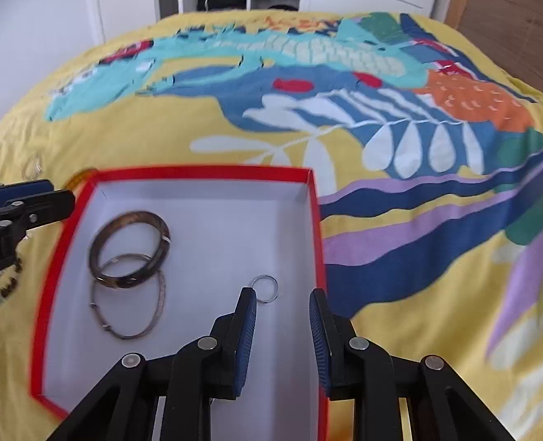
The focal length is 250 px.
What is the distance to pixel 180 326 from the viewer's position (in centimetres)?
15.7

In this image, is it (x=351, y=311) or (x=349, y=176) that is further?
(x=349, y=176)

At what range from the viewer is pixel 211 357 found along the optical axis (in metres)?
0.07

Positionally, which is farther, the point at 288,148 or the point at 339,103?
the point at 339,103

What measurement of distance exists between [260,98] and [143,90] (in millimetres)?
217

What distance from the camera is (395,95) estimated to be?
13.55 inches

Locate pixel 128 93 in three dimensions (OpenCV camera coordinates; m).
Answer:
(-0.254, -0.227, 0.354)

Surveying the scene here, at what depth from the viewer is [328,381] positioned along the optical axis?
6.4cm

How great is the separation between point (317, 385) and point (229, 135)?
246 millimetres

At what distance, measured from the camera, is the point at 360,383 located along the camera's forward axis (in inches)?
2.31

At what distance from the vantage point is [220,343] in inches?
2.95

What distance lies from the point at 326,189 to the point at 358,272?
83mm

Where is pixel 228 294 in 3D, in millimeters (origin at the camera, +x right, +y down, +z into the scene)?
(-31, 52, 172)

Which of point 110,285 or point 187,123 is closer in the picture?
point 110,285

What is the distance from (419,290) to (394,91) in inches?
13.86

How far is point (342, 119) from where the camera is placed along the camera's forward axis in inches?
11.03

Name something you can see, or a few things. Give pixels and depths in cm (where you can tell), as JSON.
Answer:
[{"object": "small silver ring", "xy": [276, 293]}, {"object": "thin metal bangle", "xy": [161, 296]}, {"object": "dark brown bangle", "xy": [129, 216]}, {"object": "red box", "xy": [203, 172], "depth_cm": 19.5}]

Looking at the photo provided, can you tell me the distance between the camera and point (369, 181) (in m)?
0.23
